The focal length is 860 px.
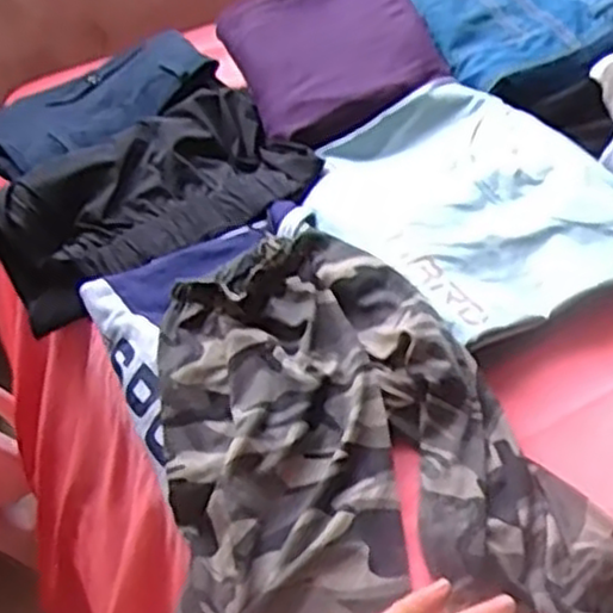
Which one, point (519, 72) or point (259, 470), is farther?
point (519, 72)

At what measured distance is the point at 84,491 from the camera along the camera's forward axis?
0.804m

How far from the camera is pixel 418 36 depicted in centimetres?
85.6

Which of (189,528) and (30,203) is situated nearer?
(189,528)

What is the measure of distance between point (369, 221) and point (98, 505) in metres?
0.361

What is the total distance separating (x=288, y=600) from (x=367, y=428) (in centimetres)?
13.0

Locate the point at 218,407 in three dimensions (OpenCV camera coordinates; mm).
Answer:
(-64, 74, 628)

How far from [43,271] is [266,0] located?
1.207ft

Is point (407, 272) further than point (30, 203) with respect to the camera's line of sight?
No

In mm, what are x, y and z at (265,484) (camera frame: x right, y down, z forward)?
(-29, 124, 594)

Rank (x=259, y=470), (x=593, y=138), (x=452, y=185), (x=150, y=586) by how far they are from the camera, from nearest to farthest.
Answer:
(x=259, y=470) → (x=150, y=586) → (x=452, y=185) → (x=593, y=138)

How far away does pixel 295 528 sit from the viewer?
0.569 m

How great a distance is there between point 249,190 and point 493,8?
365mm

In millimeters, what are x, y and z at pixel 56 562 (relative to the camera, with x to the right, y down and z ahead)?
(-259, 265, 882)

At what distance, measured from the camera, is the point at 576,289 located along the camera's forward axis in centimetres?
67.9

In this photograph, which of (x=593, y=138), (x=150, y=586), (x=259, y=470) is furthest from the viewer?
(x=593, y=138)

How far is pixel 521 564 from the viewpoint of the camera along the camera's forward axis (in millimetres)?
549

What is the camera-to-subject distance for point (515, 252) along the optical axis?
700 mm

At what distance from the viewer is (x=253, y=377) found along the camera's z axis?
24.83 inches

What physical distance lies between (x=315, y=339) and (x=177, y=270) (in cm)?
15.2

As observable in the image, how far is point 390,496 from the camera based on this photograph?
58.3cm

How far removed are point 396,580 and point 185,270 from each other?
31.1cm

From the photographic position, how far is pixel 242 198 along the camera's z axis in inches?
30.56
